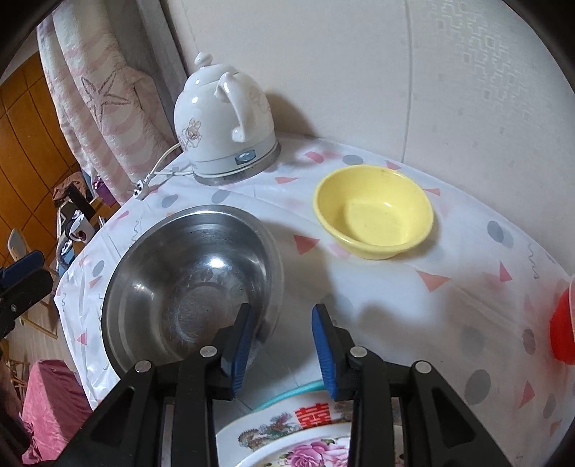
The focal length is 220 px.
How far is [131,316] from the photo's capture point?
17.3cm

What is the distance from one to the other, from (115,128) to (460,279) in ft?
2.04

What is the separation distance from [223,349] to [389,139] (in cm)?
32.5

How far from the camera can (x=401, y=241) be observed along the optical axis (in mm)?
199

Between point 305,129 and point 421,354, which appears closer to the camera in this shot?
point 421,354

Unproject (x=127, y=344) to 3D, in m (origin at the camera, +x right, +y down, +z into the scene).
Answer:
(-0.140, 0.085, 0.149)

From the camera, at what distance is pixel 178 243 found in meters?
0.21

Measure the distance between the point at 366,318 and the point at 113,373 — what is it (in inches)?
10.21

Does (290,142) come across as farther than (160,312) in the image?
Yes

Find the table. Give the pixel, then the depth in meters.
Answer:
(377, 305), 0.166 meters

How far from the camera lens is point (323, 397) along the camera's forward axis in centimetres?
10.5

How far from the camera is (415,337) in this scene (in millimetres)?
143

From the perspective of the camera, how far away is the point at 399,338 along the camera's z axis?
0.15m

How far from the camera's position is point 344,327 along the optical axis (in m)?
0.16

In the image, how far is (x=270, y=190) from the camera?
276 mm

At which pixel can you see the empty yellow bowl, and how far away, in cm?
[374, 212], 22.6 cm

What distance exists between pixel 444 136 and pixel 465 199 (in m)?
0.09

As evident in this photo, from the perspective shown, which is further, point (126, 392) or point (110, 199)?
point (110, 199)

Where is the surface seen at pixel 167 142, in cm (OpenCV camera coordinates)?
(-31.4, -28.7, 48.8)
